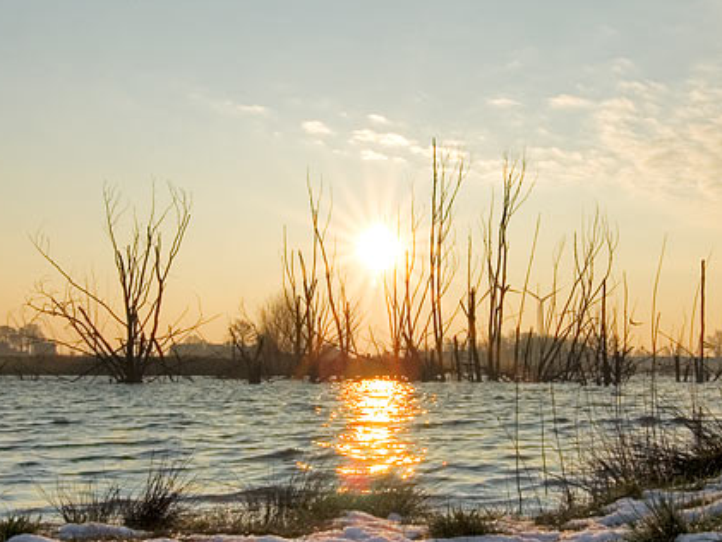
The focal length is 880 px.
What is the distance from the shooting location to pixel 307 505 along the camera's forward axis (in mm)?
6049

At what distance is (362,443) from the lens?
1064cm

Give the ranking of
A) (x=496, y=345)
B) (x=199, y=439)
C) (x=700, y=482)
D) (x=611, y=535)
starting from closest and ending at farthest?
(x=611, y=535)
(x=700, y=482)
(x=199, y=439)
(x=496, y=345)

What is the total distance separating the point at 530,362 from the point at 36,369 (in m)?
17.1

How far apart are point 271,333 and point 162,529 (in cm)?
2816

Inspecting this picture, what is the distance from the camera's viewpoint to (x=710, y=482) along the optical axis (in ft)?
18.8

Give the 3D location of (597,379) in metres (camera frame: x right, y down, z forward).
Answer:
(5.86, 2.74, 21.66)

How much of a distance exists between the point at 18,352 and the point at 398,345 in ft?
45.4

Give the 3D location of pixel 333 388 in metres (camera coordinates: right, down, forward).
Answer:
(-0.77, 3.33, 24.43)

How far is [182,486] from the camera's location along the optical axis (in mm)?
6858

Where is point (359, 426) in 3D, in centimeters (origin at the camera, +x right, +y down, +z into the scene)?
(-3, 228, 1267)

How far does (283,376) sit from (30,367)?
9.85 meters

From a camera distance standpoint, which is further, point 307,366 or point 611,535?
point 307,366

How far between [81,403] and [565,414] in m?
9.39

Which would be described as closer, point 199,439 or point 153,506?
point 153,506

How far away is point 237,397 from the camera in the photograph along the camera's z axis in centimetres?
1973

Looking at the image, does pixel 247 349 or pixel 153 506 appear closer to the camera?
pixel 153 506

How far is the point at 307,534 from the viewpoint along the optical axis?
17.1 feet

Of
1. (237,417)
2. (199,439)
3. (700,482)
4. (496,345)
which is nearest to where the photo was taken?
(700,482)

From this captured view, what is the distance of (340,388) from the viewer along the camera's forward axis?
24441mm

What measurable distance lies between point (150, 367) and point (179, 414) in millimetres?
13758

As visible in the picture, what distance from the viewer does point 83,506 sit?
589 cm

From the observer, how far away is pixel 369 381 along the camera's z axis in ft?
94.3
